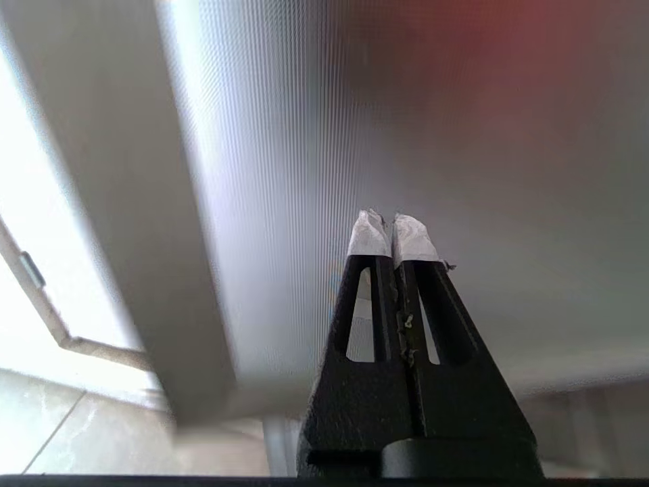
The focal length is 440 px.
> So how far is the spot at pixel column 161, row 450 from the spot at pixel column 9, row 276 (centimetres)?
54.2 centimetres.
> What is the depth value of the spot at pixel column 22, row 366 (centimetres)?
123.5 centimetres.
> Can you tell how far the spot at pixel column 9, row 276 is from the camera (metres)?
0.973 metres.
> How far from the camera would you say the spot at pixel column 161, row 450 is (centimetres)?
111.1 centimetres.
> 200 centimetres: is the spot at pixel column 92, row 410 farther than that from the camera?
No.
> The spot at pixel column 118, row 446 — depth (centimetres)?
112.2 centimetres.
